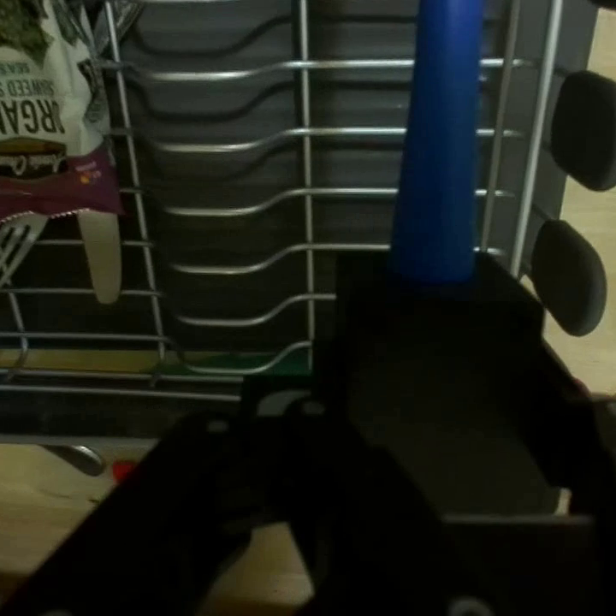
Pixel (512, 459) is 24.0cm above the countertop.
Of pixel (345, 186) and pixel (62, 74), pixel (62, 74) is higher.
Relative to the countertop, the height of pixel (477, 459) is 24.1cm.
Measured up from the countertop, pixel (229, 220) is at 3.0cm.
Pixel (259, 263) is 3.3cm above the countertop.
